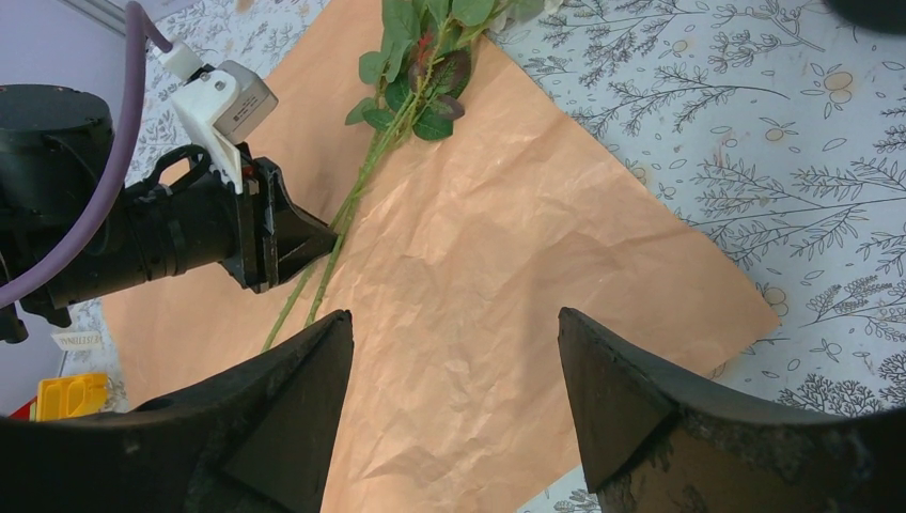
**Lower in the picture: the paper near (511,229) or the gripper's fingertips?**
the gripper's fingertips

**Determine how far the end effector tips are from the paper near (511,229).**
around 19.8 cm

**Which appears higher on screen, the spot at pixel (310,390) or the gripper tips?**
the gripper tips

